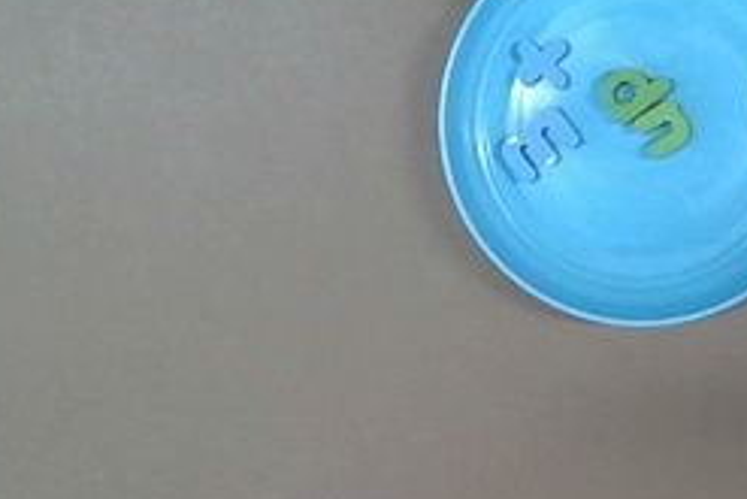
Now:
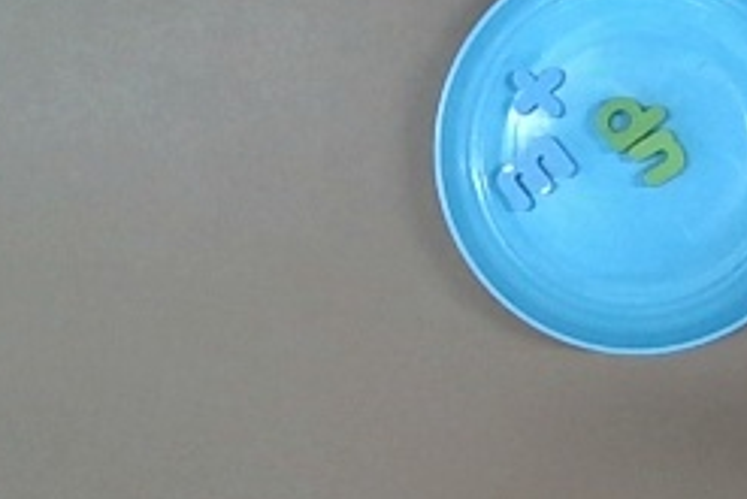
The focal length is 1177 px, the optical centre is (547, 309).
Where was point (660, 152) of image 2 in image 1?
[665, 124]
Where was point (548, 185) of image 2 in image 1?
[553, 157]
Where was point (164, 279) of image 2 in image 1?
[168, 250]
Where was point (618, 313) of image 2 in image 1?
[622, 285]
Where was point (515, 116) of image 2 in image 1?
[520, 87]
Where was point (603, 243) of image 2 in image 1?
[607, 215]
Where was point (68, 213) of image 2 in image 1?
[71, 183]
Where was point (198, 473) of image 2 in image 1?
[202, 444]
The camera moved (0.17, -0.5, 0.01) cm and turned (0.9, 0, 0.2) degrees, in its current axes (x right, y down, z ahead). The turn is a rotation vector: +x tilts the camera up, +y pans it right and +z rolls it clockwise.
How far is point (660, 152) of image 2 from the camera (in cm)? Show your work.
Same point in image 1: (665, 124)
Lens distortion: small
Corrected for the turn = (665, 124) rotated by (-0.9, 0, -0.2) degrees = (664, 142)
Shift in y = 142 - 152 = -10 px
Pixels from centre = 142 - 309 = -167 px
Depth = (focal length * move down - pixels from centre * move ahead) / shift = (1177 * (-0.5) - (-167) * 0.01) / (-10) = (-588.5 - (-1.67)) / (-10) = -586.83 / (-10) = 58.7 cm
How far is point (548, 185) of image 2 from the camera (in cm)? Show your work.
Same point in image 1: (553, 157)
Lens distortion: small
Corrected for the turn = (553, 157) rotated by (-0.9, 0, -0.2) degrees = (552, 176)
Shift in y = 176 - 185 = -9 px, too small to triangulate
Estimated depth ~ 59.3 cm
